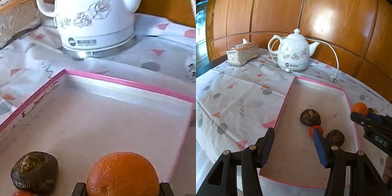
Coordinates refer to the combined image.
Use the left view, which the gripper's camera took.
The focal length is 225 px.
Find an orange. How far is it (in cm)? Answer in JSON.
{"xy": [122, 188], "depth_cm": 9.9}
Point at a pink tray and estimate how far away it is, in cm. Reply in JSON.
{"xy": [127, 87], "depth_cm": 27.6}
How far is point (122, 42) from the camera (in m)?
0.392
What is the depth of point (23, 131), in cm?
25.8
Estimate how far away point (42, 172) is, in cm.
18.9
